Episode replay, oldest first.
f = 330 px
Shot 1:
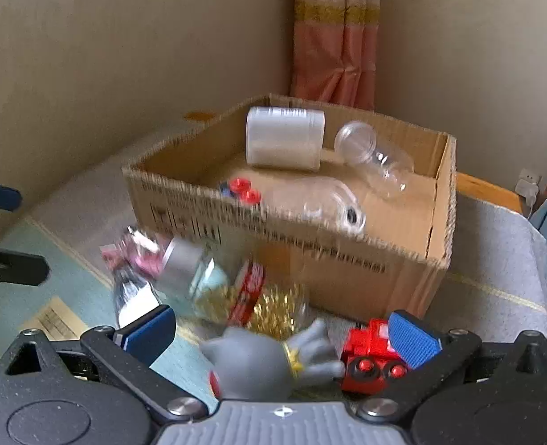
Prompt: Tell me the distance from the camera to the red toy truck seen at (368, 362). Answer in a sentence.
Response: The range from the camera to the red toy truck seen at (368, 362) is 17.9 cm.

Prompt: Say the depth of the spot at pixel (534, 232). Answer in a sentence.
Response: The distance from the camera to the spot at pixel (534, 232) comes out to 33.5 cm.

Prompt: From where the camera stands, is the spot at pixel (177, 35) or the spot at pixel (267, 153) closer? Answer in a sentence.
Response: Out of the spot at pixel (177, 35) and the spot at pixel (267, 153), closest to the camera is the spot at pixel (267, 153).

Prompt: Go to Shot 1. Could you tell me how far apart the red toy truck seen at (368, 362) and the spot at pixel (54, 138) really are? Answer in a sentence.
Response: In the real scene, the red toy truck seen at (368, 362) and the spot at pixel (54, 138) are separated by 47.9 cm, point to point.

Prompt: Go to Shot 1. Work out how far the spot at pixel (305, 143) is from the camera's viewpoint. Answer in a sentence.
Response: The image puts the spot at pixel (305, 143) at a depth of 35.3 cm.

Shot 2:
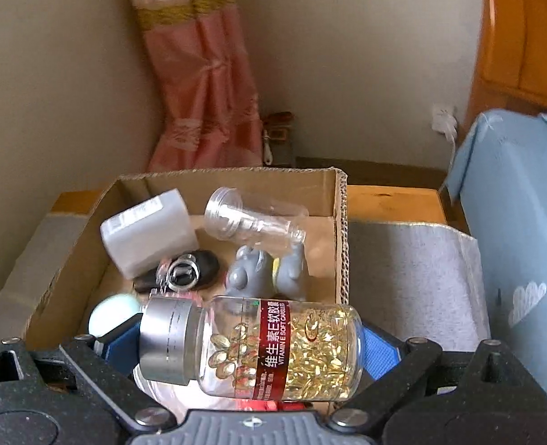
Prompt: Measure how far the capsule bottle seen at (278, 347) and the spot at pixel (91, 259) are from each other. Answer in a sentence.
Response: The segment joining the capsule bottle seen at (278, 347) and the spot at pixel (91, 259) has a length of 27.4 cm.

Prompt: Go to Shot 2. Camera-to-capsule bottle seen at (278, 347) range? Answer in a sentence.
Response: From where the picture was taken, the capsule bottle seen at (278, 347) is about 11.0 cm away.

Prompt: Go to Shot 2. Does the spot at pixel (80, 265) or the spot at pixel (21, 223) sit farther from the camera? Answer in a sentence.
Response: Looking at the spot at pixel (80, 265) and the spot at pixel (21, 223), the one further back is the spot at pixel (21, 223).

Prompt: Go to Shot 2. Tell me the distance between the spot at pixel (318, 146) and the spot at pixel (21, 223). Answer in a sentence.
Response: The spot at pixel (318, 146) and the spot at pixel (21, 223) are 100.7 cm apart.

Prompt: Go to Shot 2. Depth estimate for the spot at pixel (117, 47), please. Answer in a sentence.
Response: The spot at pixel (117, 47) is at a depth of 64.4 cm.

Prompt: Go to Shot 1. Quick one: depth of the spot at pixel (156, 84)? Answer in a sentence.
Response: The distance from the camera to the spot at pixel (156, 84) comes out to 54.2 cm.

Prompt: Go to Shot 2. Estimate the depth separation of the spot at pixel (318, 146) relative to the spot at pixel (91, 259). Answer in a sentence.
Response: Subtracting the depth of the spot at pixel (91, 259) from that of the spot at pixel (318, 146) gives 91.1 cm.

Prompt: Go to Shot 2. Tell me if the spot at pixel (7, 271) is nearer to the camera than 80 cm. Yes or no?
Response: Yes.

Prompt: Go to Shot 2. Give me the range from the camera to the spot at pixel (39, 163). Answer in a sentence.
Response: In camera coordinates, the spot at pixel (39, 163) has a depth of 47.4 cm.

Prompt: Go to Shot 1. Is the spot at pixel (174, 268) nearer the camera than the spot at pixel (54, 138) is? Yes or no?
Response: Yes.

